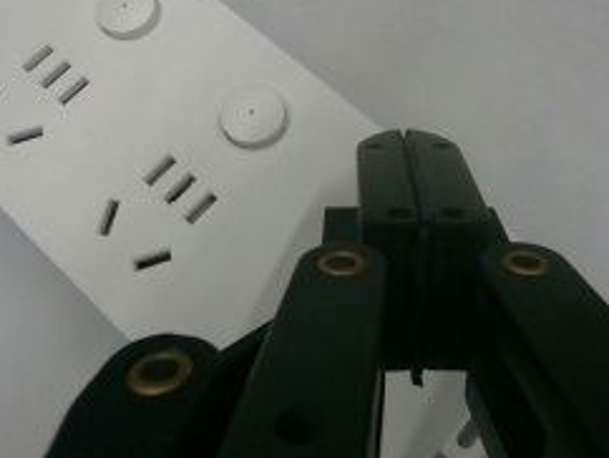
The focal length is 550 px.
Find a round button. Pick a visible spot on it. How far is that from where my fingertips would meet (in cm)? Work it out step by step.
Where the fingertips would meet: at (413, 213), depth: about 11.2 cm
Round button: at (255, 122), depth: about 12.1 cm
Ahead = object depth - fingertip depth = 12.1 - 11.2 = 0.9 cm
Right of the fingertips: about -3.4 cm
Down from the fingertips: about -2.0 cm
Total distance = sqrt(ahead^2 + right^2 + down^2) = sqrt(0.9^2 + (-3.4)^2 + (-2.0)^2) = 4.0 cm
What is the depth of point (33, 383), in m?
0.13
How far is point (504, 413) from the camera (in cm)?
7.1
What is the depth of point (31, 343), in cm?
13.7
